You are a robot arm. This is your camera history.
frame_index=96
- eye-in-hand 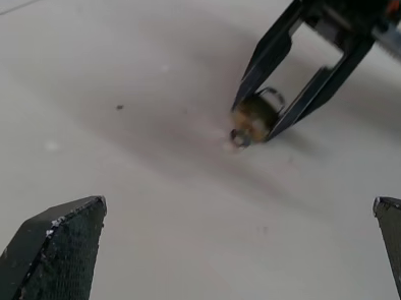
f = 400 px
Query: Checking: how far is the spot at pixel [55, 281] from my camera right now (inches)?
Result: ~3 inches
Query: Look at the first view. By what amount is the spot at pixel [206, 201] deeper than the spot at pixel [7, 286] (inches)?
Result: ~5 inches
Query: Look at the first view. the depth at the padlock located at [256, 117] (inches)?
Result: ~9 inches
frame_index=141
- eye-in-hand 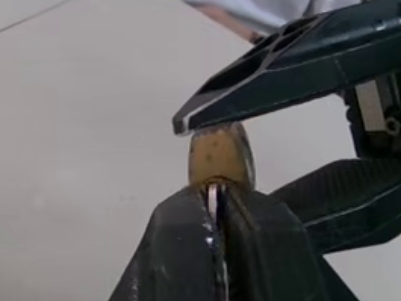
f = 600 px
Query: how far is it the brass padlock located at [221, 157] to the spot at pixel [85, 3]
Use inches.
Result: ~17 inches
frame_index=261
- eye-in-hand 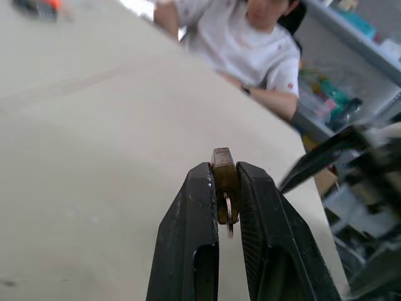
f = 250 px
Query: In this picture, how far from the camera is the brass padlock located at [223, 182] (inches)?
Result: ~4 inches
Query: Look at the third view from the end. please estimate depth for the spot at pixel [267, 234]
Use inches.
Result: ~7 inches
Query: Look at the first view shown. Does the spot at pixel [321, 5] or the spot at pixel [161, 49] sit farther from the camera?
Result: the spot at pixel [161, 49]
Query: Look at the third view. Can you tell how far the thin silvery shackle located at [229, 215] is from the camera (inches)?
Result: ~4 inches
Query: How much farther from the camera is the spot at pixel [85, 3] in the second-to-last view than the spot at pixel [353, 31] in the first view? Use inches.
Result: 12 inches
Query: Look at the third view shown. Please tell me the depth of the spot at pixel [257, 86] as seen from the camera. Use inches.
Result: ~37 inches
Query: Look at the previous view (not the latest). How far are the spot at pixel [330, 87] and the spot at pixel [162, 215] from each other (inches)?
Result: ~2 inches
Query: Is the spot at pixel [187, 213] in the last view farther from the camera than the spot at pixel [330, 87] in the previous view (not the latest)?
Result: no
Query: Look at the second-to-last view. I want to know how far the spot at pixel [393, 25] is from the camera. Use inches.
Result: ~5 inches
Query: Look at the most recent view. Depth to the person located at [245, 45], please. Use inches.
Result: ~35 inches
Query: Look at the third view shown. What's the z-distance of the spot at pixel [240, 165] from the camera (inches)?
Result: ~4 inches
